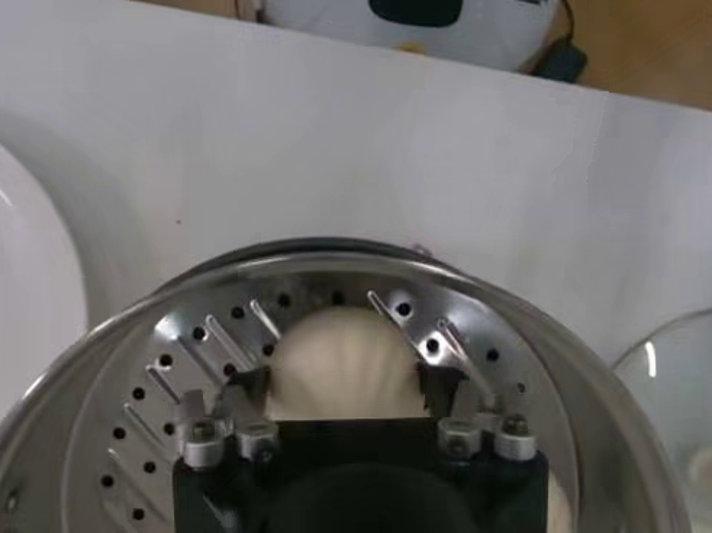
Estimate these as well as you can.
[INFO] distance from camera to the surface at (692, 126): 41 centimetres
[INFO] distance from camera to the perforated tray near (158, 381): 24 centimetres
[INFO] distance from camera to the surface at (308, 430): 15 centimetres
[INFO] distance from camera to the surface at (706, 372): 43 centimetres
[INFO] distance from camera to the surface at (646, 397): 43 centimetres
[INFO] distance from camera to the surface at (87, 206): 37 centimetres
